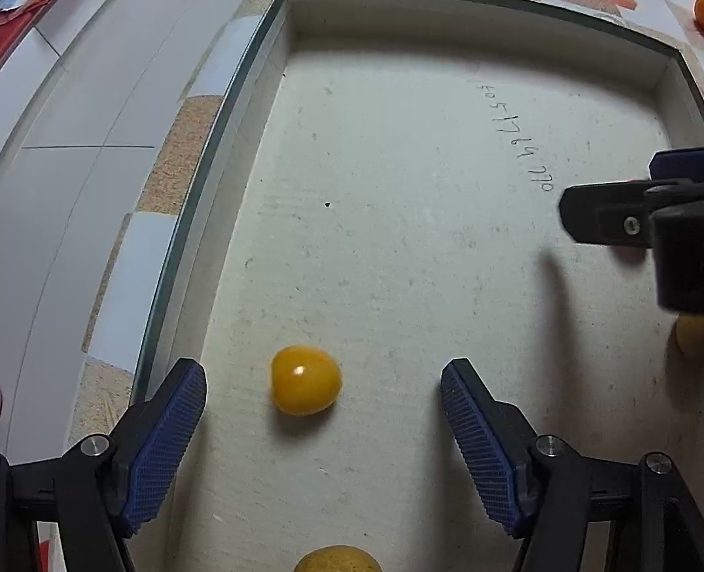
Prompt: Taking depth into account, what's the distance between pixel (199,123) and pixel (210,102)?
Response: ~1.3 cm

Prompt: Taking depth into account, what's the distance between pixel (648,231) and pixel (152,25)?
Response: ~153.7 cm

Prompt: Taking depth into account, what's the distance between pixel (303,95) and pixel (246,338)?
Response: ~11.1 cm

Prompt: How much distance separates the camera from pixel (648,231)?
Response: ~8.9 cm

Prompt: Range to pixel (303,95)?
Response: ~16.9 cm

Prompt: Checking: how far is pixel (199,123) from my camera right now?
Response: ~16.9 cm

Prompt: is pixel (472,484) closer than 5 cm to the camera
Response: no

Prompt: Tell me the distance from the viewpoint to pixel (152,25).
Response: ~106.9 cm

